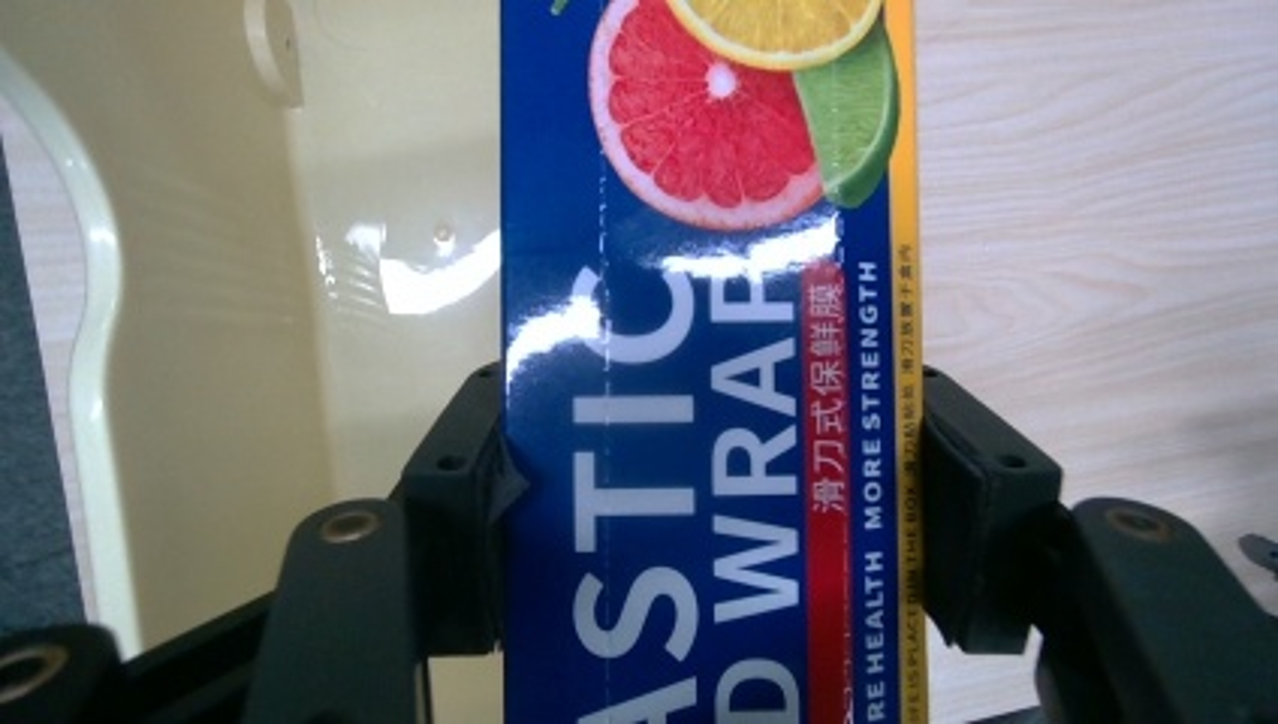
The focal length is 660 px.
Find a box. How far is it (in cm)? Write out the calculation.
Pixel: (712, 191)
Edges: (506, 362), (916, 358)
Size in pixels = √((916 − 506)² + (362 − 358)²) = 410 px
Real size ≈ 5.2 cm
Distance from the camera = focal length × real size ÷ size in pixels = 660 × 5.2 ÷ 410 = 8.4 cm
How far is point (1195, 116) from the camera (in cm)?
40.0
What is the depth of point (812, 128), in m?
0.083
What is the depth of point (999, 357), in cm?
38.6
